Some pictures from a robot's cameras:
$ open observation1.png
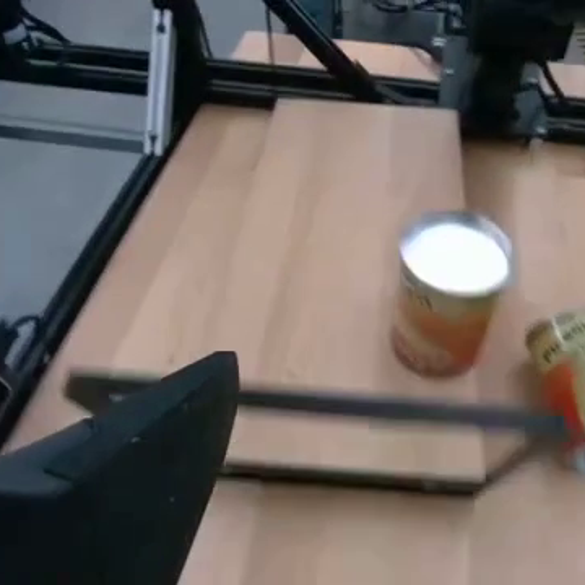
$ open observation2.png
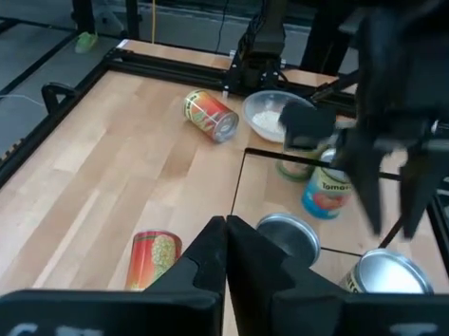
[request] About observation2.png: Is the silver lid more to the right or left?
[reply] right
